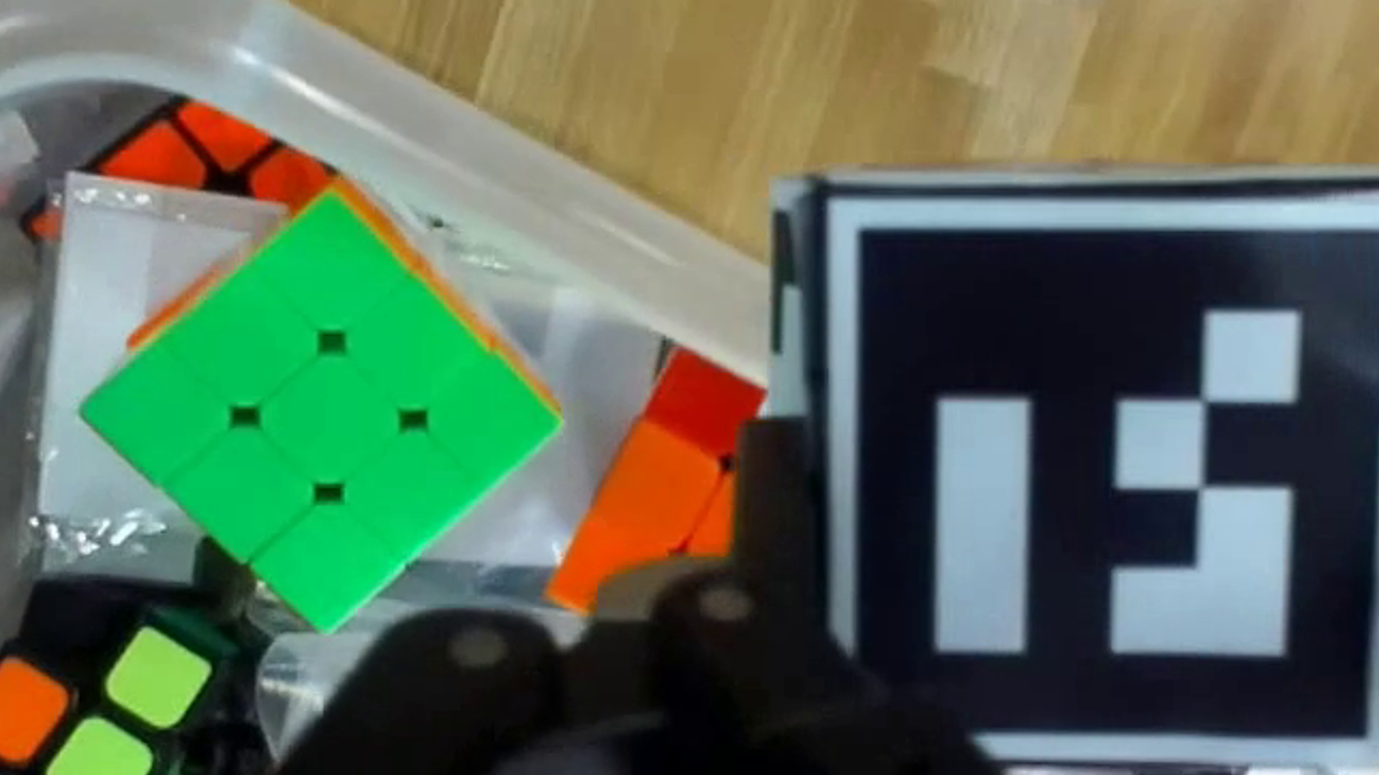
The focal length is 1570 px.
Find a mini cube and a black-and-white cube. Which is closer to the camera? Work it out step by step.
Mini cube: at (322, 405), depth: about 25.8 cm
Black-and-white cube: at (1112, 345), depth: about 14.5 cm
Comparison: 14.5 < 25.8
Closer: black-and-white cube
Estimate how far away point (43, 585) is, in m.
0.305
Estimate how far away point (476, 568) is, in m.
0.332
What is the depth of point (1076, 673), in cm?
14.9
